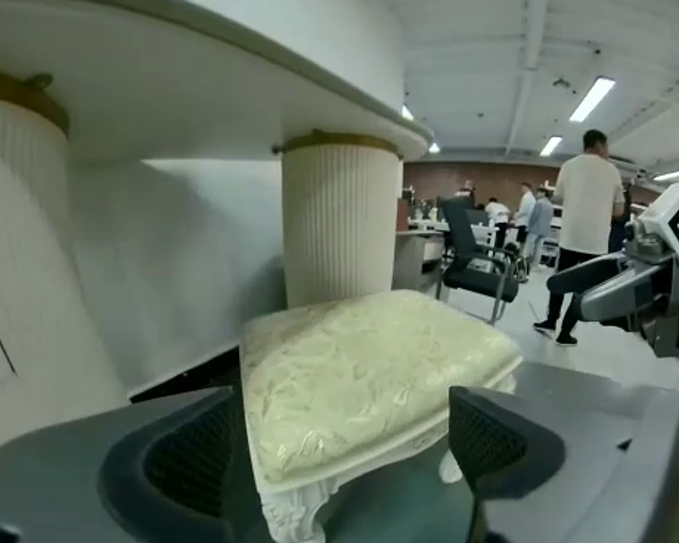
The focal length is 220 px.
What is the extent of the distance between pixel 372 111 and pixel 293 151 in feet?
0.660

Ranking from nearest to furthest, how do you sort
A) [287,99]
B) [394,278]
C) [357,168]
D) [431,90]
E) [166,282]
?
[287,99], [357,168], [166,282], [394,278], [431,90]

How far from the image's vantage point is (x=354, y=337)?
265 millimetres

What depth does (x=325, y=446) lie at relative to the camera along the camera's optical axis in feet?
0.488

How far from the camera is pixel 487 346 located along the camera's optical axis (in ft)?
0.784

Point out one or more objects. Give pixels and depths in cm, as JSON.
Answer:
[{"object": "stool", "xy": [362, 381], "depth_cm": 19.7}]

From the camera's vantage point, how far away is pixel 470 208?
3.324m

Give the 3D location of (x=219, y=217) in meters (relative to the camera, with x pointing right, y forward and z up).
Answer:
(-0.389, 0.665, 0.177)

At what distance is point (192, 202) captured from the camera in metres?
0.581

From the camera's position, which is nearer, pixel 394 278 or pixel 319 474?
pixel 319 474

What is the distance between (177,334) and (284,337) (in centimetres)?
54.9

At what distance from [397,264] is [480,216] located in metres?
2.371

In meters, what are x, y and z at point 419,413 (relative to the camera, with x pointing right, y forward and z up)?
(0.074, 0.176, -0.131)

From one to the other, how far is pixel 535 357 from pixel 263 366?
1.897 meters

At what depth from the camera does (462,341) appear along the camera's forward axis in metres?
0.246

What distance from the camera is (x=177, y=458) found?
2.34 inches

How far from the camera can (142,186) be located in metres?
0.455

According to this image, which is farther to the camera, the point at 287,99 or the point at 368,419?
the point at 287,99
